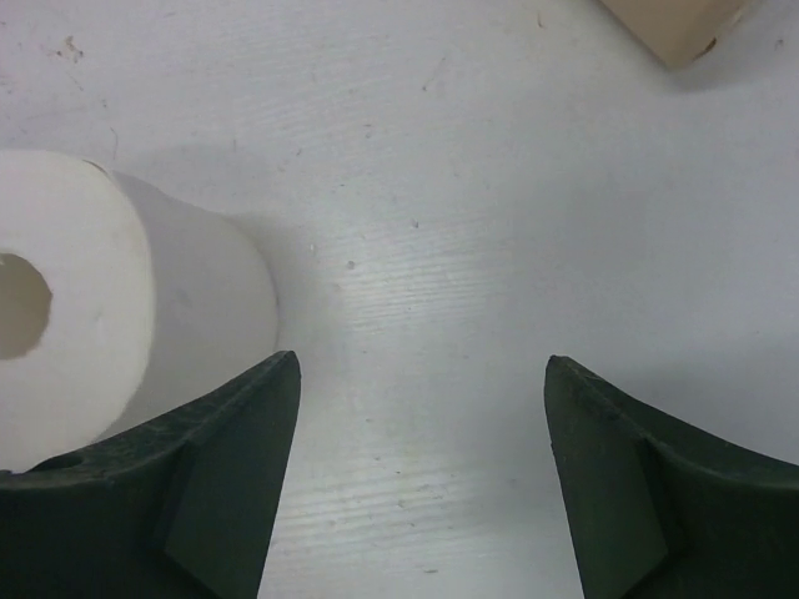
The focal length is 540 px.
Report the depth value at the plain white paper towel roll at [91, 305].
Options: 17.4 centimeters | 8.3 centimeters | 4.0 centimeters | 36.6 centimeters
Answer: 17.4 centimeters
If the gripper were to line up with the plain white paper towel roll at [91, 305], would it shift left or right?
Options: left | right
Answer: left
